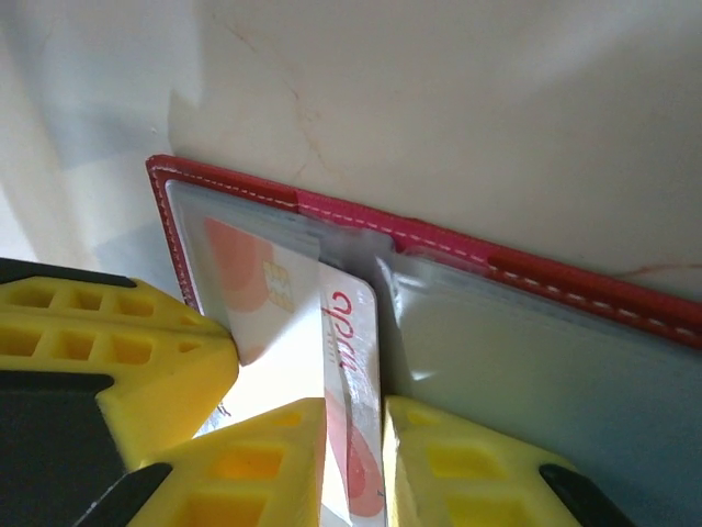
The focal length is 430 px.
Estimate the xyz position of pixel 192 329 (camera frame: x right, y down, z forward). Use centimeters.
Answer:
(-4.4, 1.9, 12.1)

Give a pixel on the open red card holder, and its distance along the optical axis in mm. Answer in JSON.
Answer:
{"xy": [439, 240], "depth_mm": 70}

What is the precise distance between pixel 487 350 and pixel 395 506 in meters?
0.031

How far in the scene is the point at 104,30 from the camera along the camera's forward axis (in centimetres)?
11.3

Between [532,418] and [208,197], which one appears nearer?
[532,418]

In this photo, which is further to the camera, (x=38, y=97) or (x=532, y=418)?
(x=38, y=97)

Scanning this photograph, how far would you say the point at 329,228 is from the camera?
82 millimetres

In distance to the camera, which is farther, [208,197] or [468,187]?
[208,197]

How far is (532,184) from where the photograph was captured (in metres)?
0.057

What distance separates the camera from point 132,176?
14.3cm

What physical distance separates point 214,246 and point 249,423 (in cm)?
4.6

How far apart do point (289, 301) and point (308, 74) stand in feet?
0.149

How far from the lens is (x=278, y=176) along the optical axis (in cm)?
9.2

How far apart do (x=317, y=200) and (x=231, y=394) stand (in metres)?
0.089

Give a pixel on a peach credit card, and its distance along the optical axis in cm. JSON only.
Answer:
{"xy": [349, 329], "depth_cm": 8.4}

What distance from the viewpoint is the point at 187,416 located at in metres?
0.112

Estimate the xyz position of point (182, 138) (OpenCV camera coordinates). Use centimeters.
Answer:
(-4.3, -3.2, 11.1)

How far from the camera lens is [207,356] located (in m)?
0.114

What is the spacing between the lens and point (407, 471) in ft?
0.202
